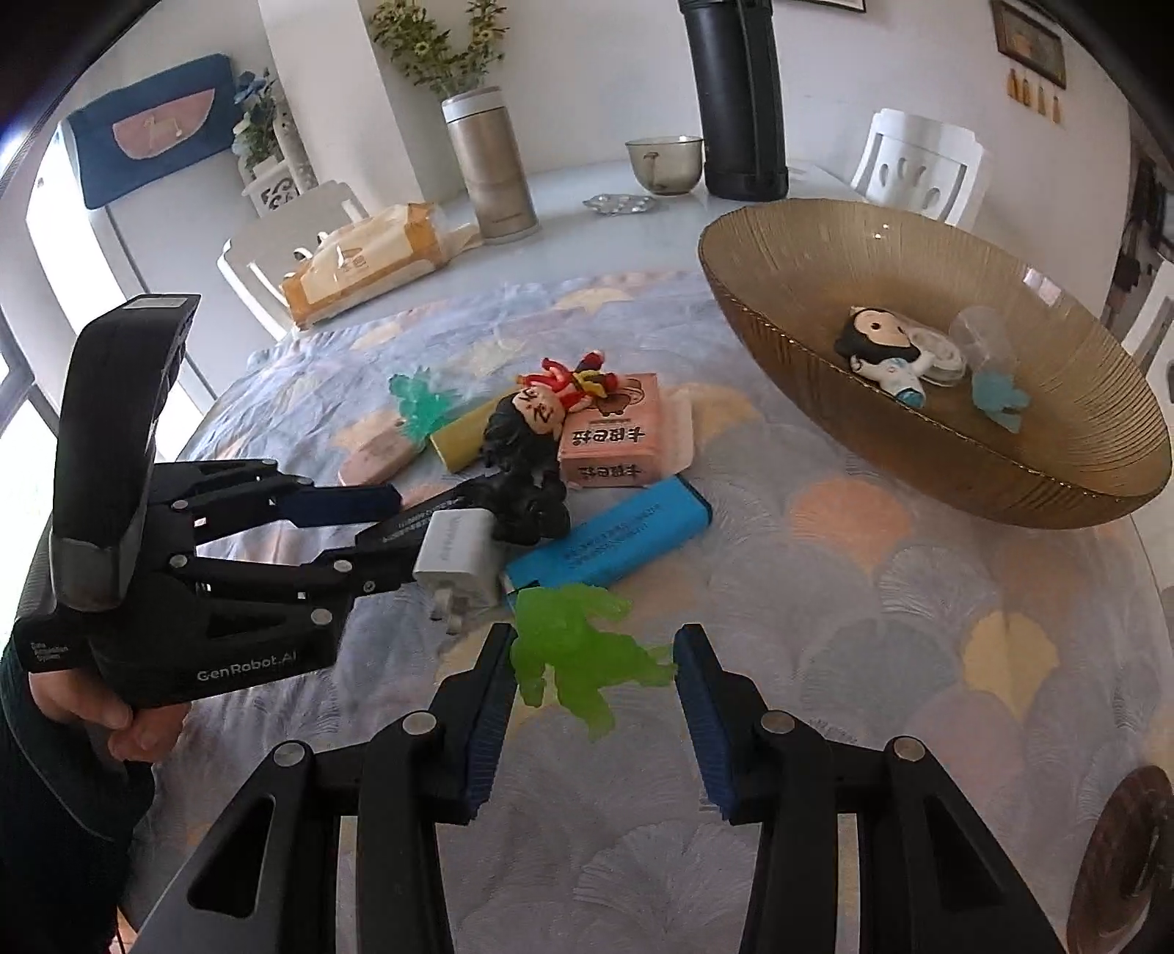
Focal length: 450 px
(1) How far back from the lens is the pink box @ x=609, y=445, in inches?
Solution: 7.0 inches
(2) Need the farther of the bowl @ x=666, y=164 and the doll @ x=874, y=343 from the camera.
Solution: the bowl
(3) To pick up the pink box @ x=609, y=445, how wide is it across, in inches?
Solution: 1.6 inches
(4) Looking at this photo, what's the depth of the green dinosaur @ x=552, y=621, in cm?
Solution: 11.2 centimetres
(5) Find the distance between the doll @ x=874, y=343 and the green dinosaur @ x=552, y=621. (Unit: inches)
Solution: 7.7 inches
